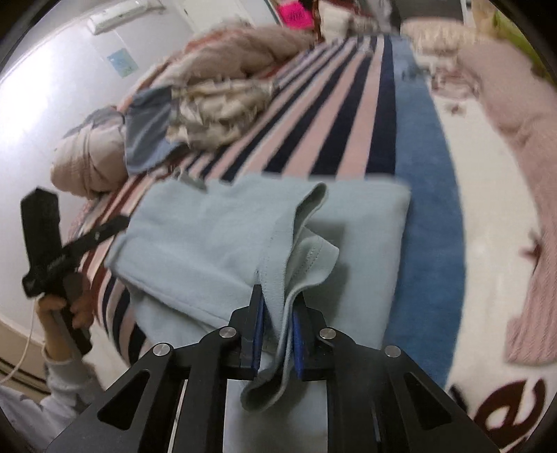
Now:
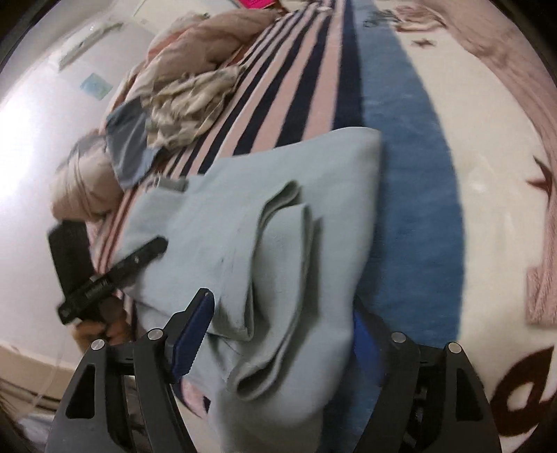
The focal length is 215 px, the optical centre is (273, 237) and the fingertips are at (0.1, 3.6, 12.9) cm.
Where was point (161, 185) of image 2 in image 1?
[183, 180]
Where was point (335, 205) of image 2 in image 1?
[363, 246]
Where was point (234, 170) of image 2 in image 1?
[264, 187]
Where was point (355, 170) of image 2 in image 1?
[384, 220]
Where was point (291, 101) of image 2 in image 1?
[326, 136]
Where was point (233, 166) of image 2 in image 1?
[263, 183]
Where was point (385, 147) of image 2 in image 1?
[411, 205]
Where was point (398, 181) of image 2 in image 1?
[418, 236]
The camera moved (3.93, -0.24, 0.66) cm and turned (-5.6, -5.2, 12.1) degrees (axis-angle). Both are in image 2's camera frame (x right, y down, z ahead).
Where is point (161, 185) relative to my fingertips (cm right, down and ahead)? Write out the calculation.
In image 1: (183, 180)
Lens distortion: too large to triangulate
Depth ≈ 24.2 cm
Right of the camera ≈ -14.3 cm
Down from the camera ≈ -6.6 cm
From the fingertips = (right, down, depth) - fingertips = (-14.3, -6.6, 24.2) - (0.1, 3.6, 12.9) = (-14.4, -10.2, 11.3) cm
Between the fingers? no
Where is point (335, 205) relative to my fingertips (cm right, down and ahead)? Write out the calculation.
In image 1: (363, 246)
Lens distortion: too large to triangulate
Depth ≈ 11.6 cm
Right of the camera ≈ 3.5 cm
Down from the camera ≈ -1.8 cm
From the fingertips = (right, down, depth) - fingertips = (3.5, -1.8, 11.6) - (0.1, 3.6, 12.9) = (3.4, -5.4, -1.3) cm
Between the fingers? no
